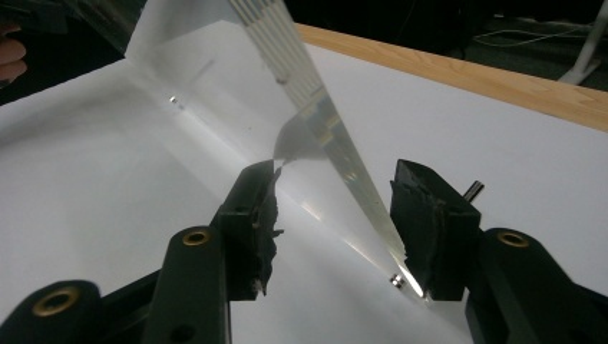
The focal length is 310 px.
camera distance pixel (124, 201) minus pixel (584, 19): -125.6cm.
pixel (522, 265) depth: 6.1cm.
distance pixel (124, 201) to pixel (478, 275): 26.6cm.
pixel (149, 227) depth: 23.2cm.
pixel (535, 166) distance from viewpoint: 21.4cm.
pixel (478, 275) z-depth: 7.2cm.
